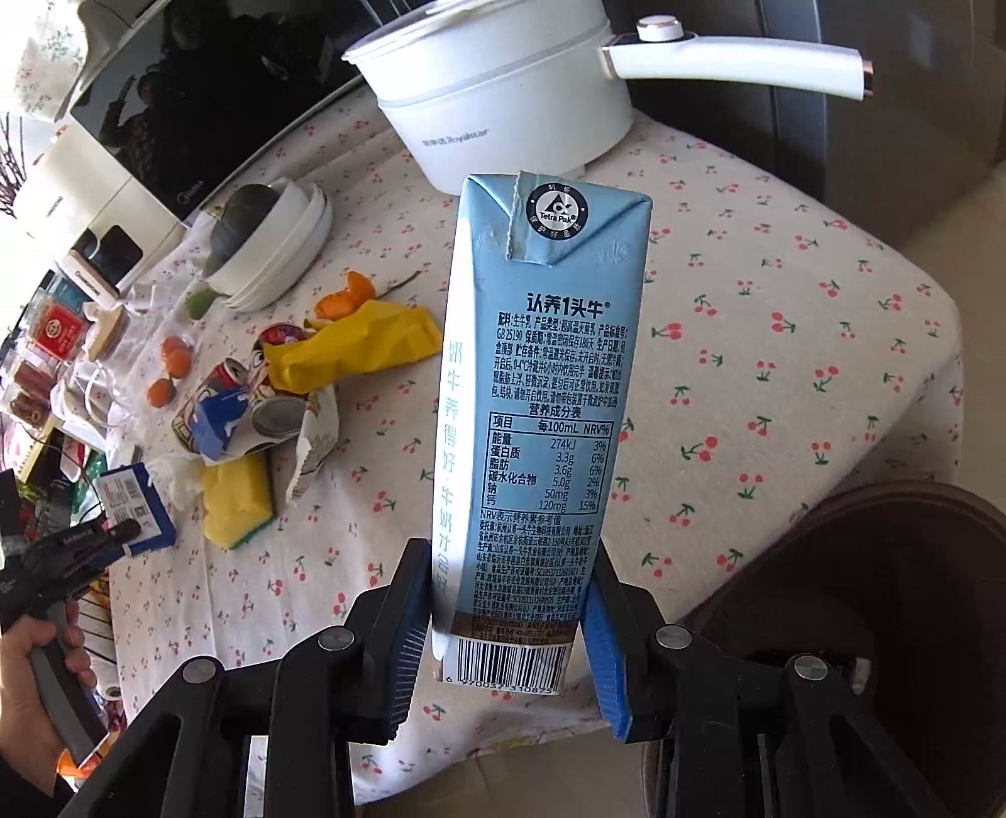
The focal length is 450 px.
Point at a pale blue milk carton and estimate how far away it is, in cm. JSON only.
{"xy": [541, 403], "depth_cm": 8.6}
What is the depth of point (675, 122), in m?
0.431
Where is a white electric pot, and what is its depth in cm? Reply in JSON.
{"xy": [503, 106], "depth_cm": 27.0}
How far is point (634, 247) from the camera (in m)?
0.078
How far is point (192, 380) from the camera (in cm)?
43.3
